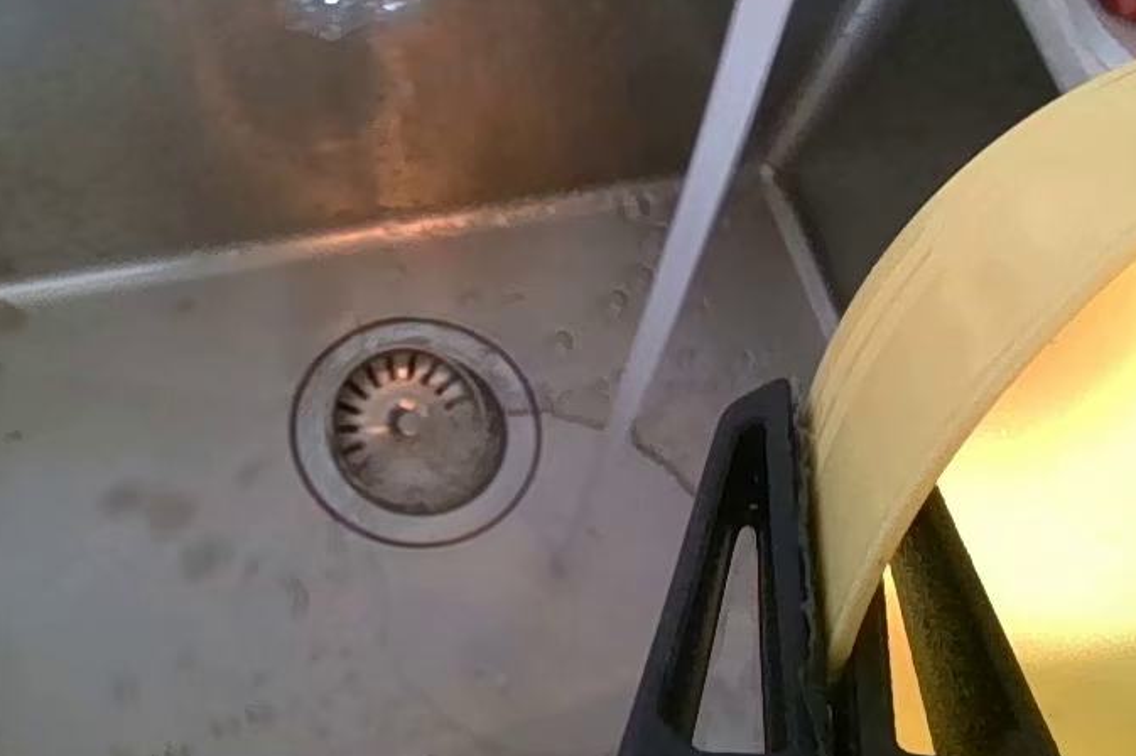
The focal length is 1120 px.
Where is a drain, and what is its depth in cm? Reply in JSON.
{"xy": [416, 421], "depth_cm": 55.2}
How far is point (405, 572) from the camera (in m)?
0.523
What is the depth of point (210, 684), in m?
0.483
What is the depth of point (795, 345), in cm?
61.5
